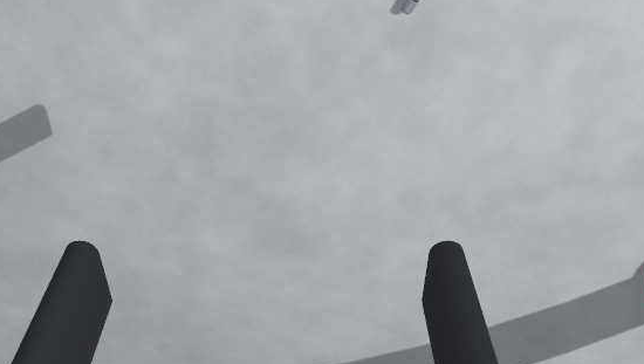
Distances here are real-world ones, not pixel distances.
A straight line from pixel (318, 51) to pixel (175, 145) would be 4.9 inches long.
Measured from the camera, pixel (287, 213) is 17.7 inches away.
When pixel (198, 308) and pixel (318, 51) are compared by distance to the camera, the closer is pixel (318, 51).
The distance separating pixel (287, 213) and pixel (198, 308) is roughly 5.4 inches.
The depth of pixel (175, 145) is 16.3 inches.
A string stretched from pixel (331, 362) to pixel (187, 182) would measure 9.1 inches.
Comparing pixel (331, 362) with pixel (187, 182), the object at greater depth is pixel (331, 362).
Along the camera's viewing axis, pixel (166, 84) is 15.1 inches out.
